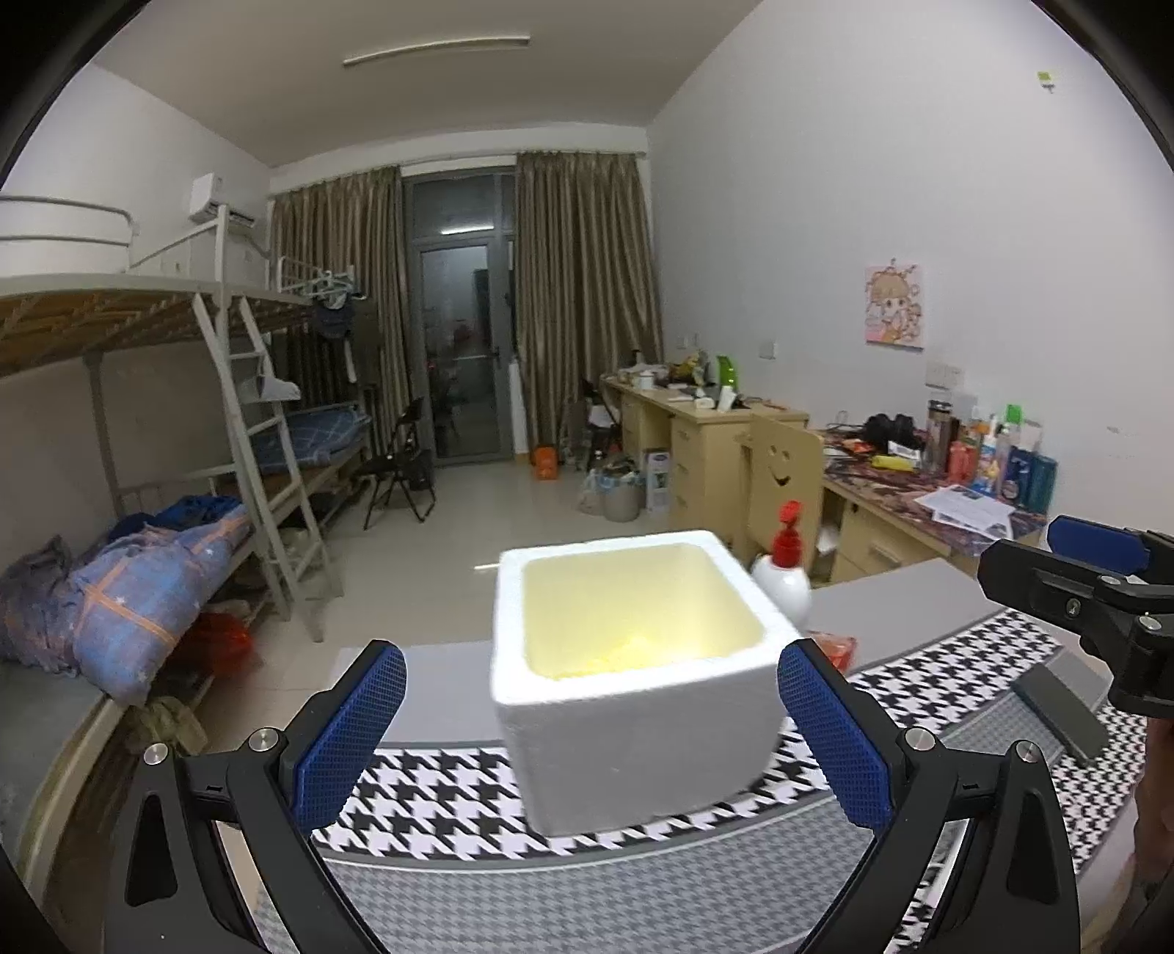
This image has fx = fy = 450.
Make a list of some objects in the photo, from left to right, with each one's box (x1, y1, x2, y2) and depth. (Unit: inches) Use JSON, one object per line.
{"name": "blue plaid quilt", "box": [252, 407, 371, 474], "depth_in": 108.9}
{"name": "brown curtain", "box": [272, 168, 410, 440], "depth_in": 110.2}
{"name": "black folding chair", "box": [355, 398, 437, 531], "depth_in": 114.5}
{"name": "white foam box", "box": [491, 531, 799, 836], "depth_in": 8.8}
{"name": "brown curtain", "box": [517, 153, 663, 446], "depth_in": 136.4}
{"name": "black folding chair", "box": [581, 378, 622, 469], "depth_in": 127.2}
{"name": "gray trash bin", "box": [599, 473, 642, 522], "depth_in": 103.2}
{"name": "wooden desk", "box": [602, 378, 809, 545], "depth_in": 73.0}
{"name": "wooden desk", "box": [734, 432, 1047, 583], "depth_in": 34.3}
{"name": "wooden chair", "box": [748, 417, 824, 570], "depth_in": 46.3}
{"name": "cartoon girl picture", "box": [866, 259, 923, 349], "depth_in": 49.1}

